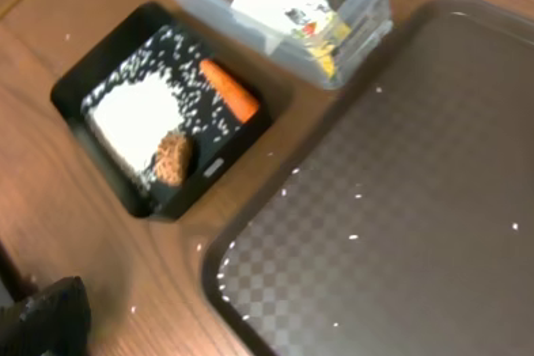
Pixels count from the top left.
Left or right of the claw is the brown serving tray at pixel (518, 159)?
right

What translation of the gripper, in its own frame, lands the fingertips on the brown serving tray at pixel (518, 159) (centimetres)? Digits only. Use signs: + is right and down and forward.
(17.5, 9.8, 28.3)

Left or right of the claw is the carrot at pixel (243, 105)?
left

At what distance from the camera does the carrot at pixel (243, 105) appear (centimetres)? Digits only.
47.3

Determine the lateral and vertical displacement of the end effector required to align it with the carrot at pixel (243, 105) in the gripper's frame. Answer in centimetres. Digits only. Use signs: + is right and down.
(-8.3, 8.0)

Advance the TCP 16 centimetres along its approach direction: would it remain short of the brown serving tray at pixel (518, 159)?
Yep

